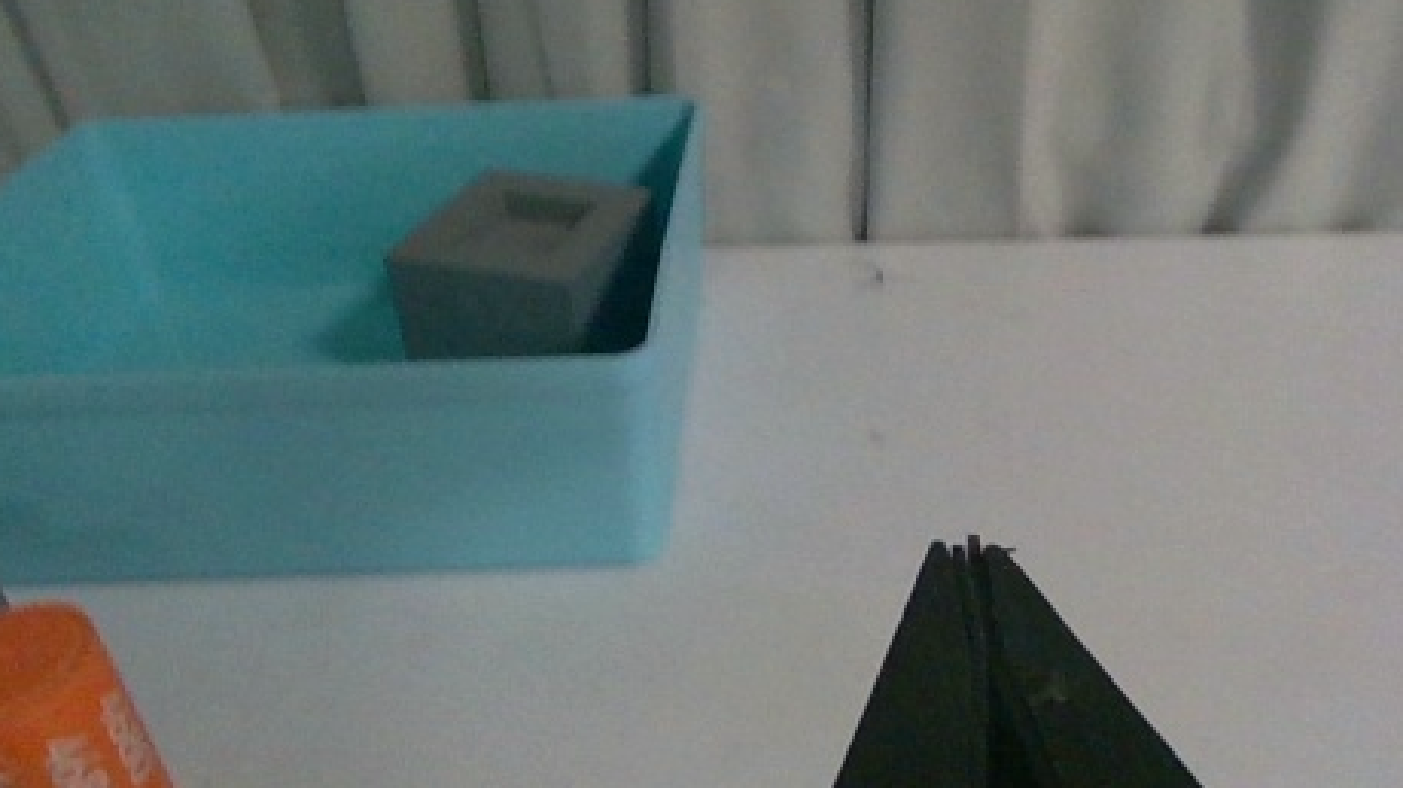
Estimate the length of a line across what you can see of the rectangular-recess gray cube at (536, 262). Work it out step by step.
Real size ≈ 9.9 cm
Endpoints: (387, 267), (622, 260)
Size in pixels = sqrt((622 - 387)^2 + (267 - 260)^2) = 235 px
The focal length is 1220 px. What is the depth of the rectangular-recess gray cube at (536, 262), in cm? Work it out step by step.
Depth = focal length * real size / size in pixels = 1220 * 9.9 / 235 = 51.4 cm
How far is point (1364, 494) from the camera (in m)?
0.506
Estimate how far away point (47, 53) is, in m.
0.619
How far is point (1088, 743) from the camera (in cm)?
7.4
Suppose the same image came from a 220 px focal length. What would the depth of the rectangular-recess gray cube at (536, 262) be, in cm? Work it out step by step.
Depth = focal length * real size / size in pixels = 220 * 9.9 / 235 = 9.3 cm
